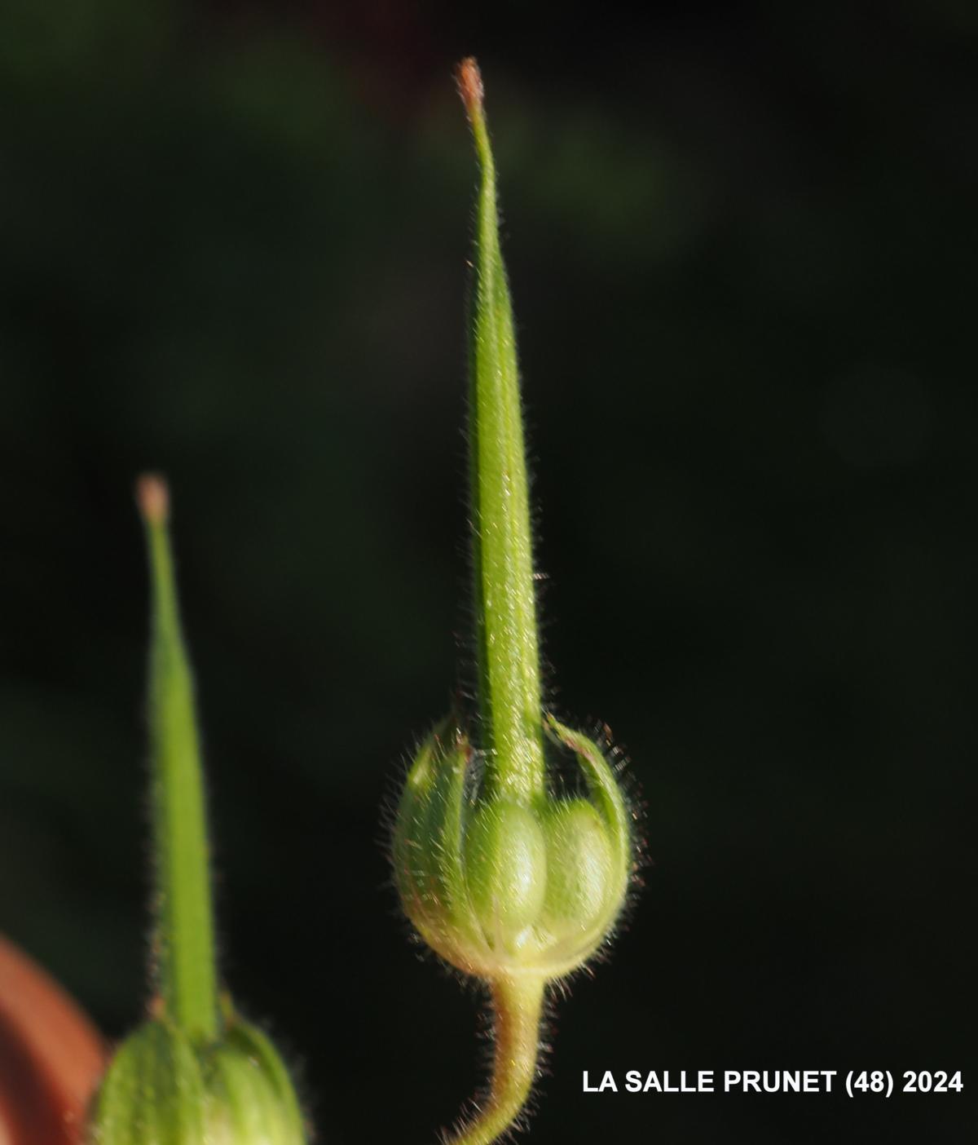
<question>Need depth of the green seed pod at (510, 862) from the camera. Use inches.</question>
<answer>The distance from the camera to the green seed pod at (510, 862) is 1.8 in.</answer>
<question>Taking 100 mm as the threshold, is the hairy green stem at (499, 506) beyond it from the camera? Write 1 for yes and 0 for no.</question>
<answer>0</answer>
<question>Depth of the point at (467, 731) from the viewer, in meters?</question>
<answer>The point at (467, 731) has a depth from the camera of 0.047 m.</answer>
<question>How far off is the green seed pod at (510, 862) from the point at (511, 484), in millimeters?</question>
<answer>The point at (511, 484) and the green seed pod at (510, 862) sit about 8 mm from each other.</answer>
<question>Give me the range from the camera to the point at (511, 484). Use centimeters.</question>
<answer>From where the picture was taken, the point at (511, 484) is about 4.4 cm away.</answer>
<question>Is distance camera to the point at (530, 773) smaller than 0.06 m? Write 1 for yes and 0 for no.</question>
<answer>1</answer>
